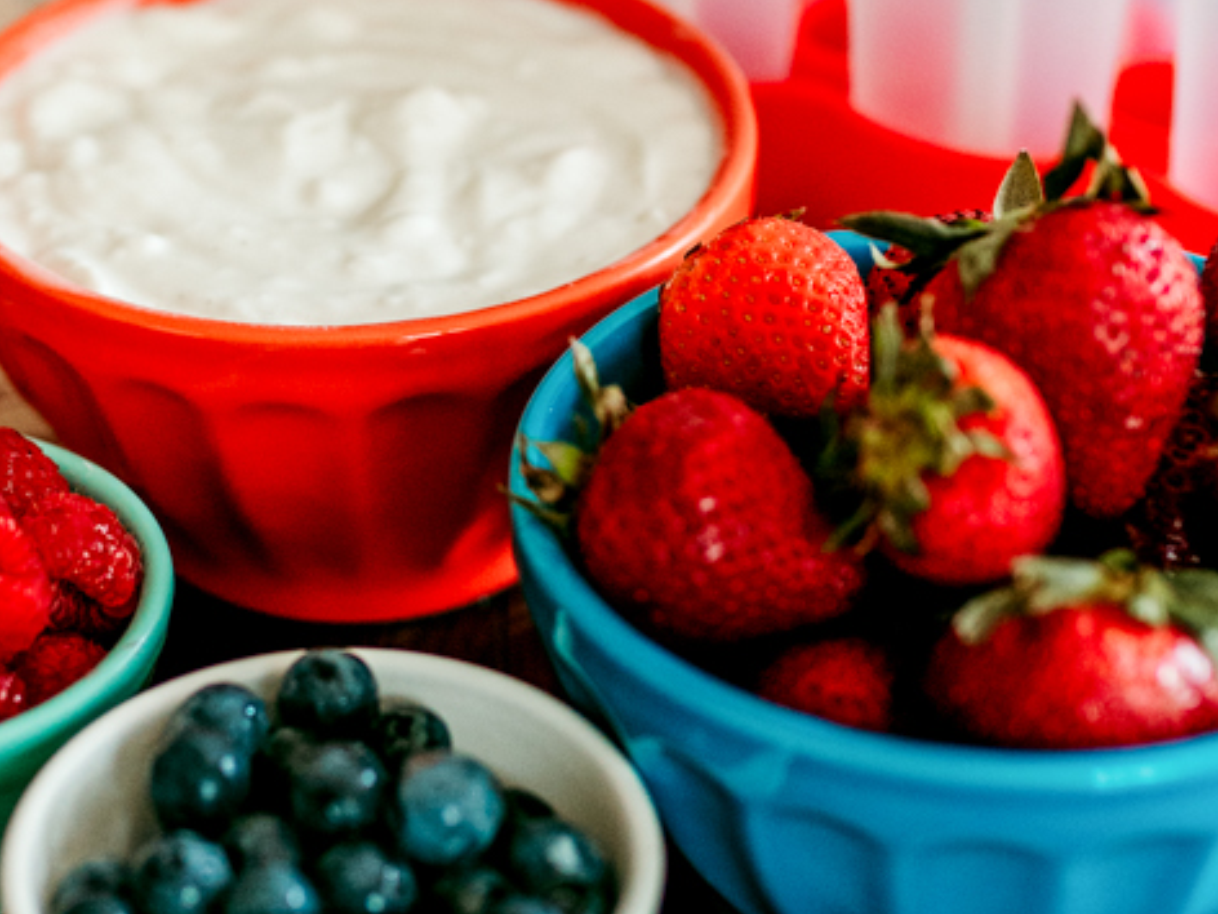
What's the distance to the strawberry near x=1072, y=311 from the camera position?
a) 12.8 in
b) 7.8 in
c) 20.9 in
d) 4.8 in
c)
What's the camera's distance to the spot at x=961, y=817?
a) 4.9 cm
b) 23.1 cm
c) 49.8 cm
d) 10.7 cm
c)
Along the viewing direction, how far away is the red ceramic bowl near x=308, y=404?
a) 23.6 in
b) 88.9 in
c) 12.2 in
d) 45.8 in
a)
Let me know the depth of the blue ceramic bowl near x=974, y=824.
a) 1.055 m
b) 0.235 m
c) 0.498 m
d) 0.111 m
c)
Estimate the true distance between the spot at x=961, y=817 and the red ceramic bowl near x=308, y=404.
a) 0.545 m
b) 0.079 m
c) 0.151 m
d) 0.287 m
c)
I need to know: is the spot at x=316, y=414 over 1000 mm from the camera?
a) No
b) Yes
a)
